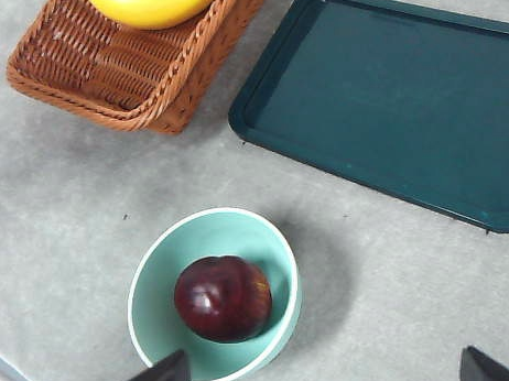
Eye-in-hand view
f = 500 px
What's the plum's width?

0.064 metres

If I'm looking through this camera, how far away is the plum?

0.317 metres

